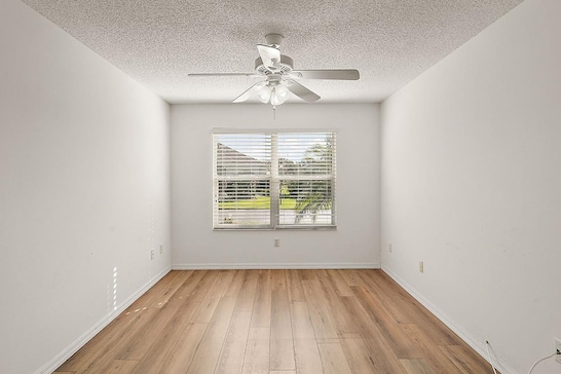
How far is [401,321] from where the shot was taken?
3051 mm

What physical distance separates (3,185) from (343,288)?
3.33 m

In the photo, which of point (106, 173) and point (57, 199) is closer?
point (57, 199)

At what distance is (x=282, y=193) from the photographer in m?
4.93

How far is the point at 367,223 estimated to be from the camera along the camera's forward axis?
487 cm

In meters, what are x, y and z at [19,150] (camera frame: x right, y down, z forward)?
(-1.57, -0.22, 1.96)

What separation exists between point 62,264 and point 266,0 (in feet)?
7.44

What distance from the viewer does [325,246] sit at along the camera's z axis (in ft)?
16.0

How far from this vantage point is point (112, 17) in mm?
2195

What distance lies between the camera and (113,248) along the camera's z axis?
3.11 meters

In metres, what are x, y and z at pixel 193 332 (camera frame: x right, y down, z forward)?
(-0.73, 1.22, 2.80)

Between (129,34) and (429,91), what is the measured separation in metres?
2.76

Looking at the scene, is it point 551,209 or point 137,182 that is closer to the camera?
point 551,209

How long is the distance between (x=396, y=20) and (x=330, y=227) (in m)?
3.12

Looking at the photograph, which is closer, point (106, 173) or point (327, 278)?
point (106, 173)

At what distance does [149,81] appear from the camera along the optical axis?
3647 mm

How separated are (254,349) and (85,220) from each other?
167 cm

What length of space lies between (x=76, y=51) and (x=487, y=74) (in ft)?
10.1

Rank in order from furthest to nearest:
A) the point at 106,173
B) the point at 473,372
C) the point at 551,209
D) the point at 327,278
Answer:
the point at 327,278
the point at 106,173
the point at 473,372
the point at 551,209

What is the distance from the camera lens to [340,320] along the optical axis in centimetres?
304

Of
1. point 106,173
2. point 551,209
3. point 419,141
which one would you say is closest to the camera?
point 551,209

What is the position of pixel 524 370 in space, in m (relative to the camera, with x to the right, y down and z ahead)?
(1.47, 1.11, 2.07)

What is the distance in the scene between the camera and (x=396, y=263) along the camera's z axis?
4.29m
